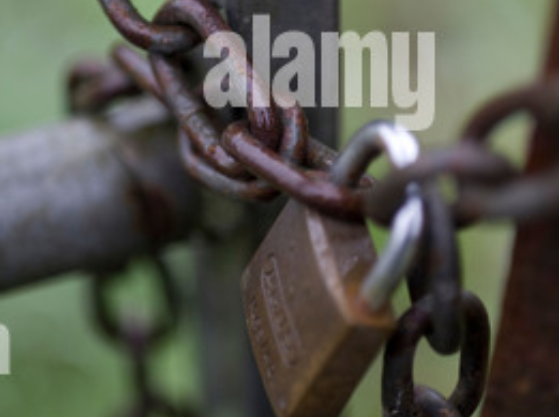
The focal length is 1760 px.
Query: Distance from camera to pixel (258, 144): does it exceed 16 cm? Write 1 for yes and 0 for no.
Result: 1
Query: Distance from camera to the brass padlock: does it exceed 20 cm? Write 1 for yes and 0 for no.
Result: 1
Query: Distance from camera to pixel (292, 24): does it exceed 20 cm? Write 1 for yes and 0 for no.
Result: 1
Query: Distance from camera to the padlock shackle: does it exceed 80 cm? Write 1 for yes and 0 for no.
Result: 0
